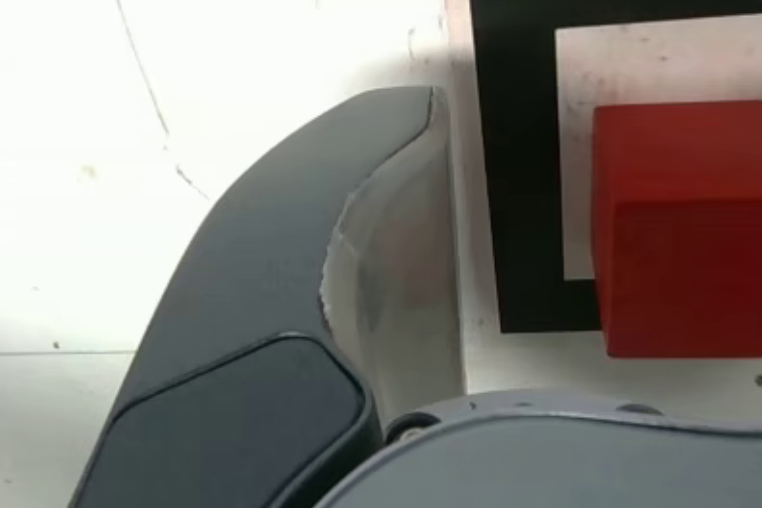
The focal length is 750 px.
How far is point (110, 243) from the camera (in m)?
0.204
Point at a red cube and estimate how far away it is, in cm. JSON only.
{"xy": [712, 206], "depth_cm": 13.9}
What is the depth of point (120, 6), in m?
0.169
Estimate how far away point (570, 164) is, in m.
0.181
